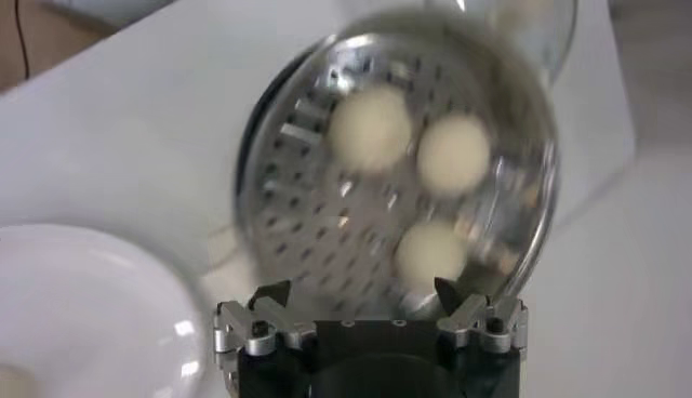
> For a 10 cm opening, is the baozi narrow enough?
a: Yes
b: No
a
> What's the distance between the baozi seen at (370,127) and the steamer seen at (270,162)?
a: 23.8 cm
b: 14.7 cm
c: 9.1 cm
c
